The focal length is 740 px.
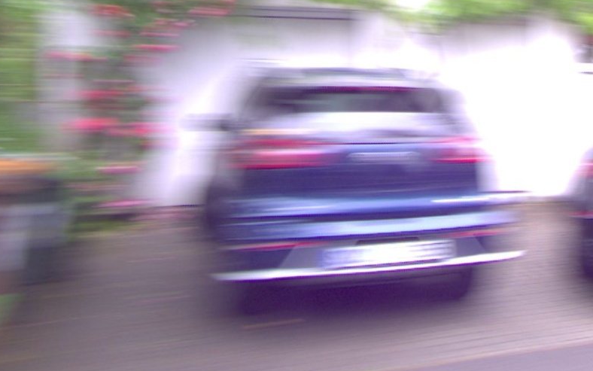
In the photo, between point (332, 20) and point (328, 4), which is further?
point (332, 20)

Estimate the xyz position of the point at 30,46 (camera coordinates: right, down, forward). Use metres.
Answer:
(-2.78, -1.46, 8.53)

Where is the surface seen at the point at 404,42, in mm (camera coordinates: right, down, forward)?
(1274, -1620, 8627)

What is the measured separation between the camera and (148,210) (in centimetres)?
883

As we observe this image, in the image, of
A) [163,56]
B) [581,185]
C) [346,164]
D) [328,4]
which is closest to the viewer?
[346,164]

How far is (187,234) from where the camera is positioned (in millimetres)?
7618

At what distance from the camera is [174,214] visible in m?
8.77

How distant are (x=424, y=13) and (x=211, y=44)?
247 centimetres

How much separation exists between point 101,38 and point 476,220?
538 centimetres

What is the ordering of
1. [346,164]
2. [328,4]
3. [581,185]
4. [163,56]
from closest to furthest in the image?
[346,164], [581,185], [328,4], [163,56]

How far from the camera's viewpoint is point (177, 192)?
9.04 meters

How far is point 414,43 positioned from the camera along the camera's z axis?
8602mm

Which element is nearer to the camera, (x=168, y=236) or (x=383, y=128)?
(x=383, y=128)

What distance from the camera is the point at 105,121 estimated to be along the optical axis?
340 inches

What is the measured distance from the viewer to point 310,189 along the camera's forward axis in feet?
13.9

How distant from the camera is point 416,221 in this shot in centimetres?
427

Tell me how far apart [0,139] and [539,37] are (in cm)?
588

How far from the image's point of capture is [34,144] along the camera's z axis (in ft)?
24.0

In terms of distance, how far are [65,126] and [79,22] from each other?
1.09 m

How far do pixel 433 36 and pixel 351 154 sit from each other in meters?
4.84

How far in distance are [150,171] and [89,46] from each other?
4.79 ft

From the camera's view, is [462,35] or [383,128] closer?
[383,128]

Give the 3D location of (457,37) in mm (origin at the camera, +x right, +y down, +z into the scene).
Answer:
(1973, -1736, 8829)
